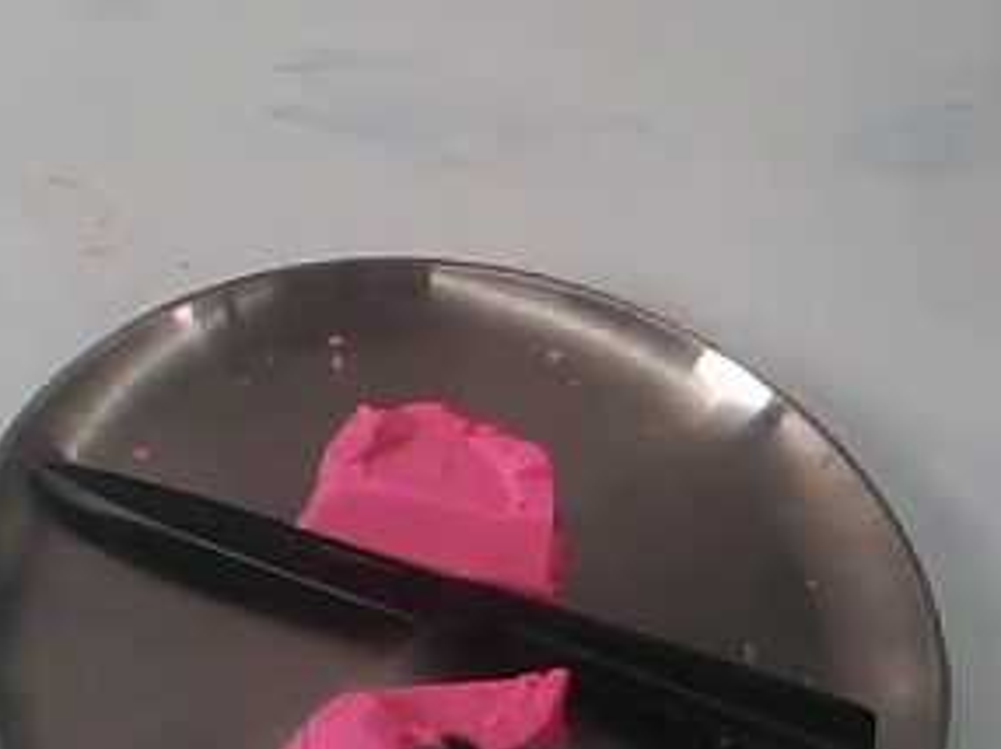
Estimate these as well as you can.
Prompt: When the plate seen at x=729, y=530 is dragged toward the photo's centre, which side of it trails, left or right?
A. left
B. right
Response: B

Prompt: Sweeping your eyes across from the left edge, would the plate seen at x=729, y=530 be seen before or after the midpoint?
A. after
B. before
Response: A

